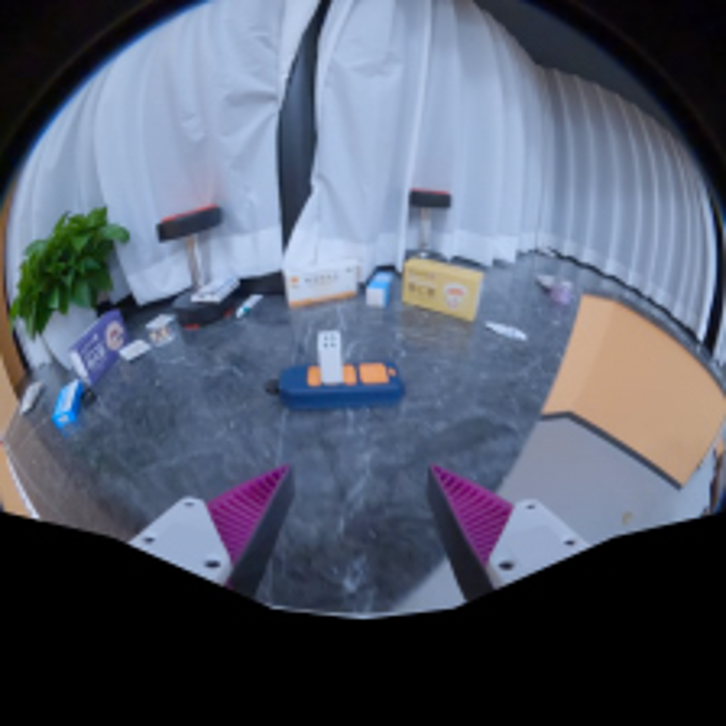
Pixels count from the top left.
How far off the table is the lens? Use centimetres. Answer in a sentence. The lens's height over the table is 27.5 centimetres.
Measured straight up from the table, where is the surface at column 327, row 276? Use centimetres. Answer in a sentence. Measured up from the table, the surface at column 327, row 276 is at 5.8 centimetres.
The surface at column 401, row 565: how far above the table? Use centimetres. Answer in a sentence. Relative to the table, the height of the surface at column 401, row 565 is 0.0 centimetres.
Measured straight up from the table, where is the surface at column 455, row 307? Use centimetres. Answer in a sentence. Relative to the table, the height of the surface at column 455, row 307 is 2.4 centimetres.
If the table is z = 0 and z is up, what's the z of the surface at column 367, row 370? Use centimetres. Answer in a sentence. Measured up from the table, the surface at column 367, row 370 is at 3.4 centimetres.
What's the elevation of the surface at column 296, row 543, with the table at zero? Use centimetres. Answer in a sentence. The surface at column 296, row 543 is 0.0 centimetres above the table.
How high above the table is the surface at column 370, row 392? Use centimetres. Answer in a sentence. The surface at column 370, row 392 is 2.3 centimetres above the table.
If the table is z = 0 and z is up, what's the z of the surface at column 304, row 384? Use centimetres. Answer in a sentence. Measured up from the table, the surface at column 304, row 384 is at 3.2 centimetres.
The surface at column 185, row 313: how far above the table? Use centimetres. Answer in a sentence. Relative to the table, the height of the surface at column 185, row 313 is 3.8 centimetres.
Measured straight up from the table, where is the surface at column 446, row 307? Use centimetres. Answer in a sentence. Measured up from the table, the surface at column 446, row 307 is at 1.8 centimetres.
